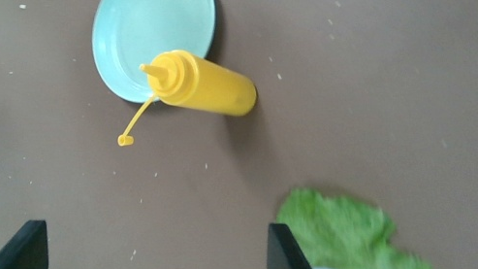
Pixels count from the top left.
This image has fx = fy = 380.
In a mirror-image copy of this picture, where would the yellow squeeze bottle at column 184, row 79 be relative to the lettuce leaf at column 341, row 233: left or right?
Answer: right
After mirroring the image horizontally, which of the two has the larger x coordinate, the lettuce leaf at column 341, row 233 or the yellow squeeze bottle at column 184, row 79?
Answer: the yellow squeeze bottle
